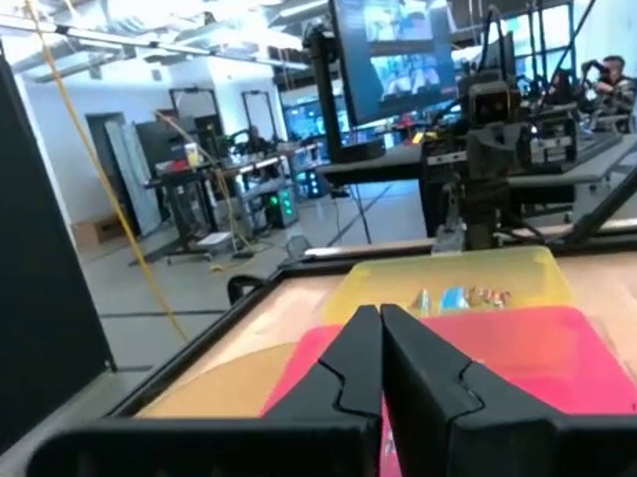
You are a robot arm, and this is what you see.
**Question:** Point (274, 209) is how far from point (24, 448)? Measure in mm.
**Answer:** 3578 mm

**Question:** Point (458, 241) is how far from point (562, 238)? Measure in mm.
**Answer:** 162 mm

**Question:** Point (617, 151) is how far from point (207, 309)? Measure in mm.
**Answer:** 2899 mm

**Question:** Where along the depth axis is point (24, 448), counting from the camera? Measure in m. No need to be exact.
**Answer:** 2.13 m

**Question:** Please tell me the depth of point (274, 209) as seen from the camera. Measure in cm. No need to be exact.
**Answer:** 533 cm

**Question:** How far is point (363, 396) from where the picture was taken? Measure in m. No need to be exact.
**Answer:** 0.06 m

